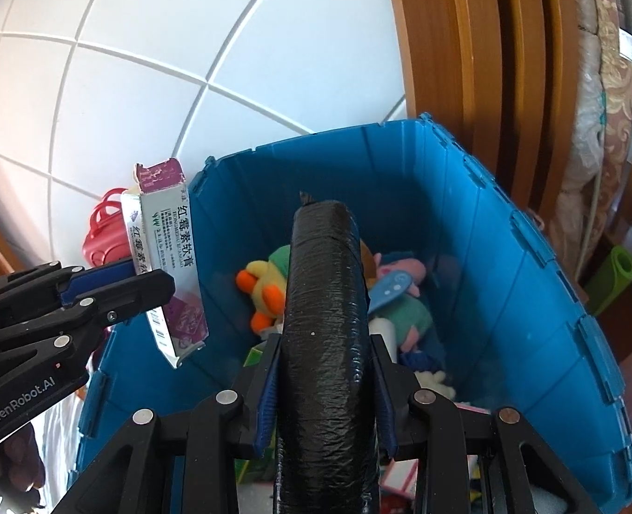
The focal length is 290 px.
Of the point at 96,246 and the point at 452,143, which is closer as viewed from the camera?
the point at 452,143

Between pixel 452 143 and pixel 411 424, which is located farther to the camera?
pixel 452 143

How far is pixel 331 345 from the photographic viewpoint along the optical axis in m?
0.102

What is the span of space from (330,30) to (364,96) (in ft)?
0.578

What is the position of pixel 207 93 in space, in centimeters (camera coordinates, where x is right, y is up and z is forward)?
(-24.6, 36.6, 54.2)

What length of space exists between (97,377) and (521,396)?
1.234 feet

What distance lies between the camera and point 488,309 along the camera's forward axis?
26.9cm

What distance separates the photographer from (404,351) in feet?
1.304

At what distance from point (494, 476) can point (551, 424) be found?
7.18 inches

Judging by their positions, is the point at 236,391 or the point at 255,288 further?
the point at 255,288

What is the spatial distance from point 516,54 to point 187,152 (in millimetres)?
793

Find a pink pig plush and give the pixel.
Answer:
(415, 268)

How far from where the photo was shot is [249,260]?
51.6cm

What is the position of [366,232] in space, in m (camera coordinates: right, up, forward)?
(0.102, 0.050, 0.576)

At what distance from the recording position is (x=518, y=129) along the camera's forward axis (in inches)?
19.71

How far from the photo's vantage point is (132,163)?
61.7cm

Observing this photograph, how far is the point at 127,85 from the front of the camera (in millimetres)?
483

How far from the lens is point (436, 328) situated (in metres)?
0.445
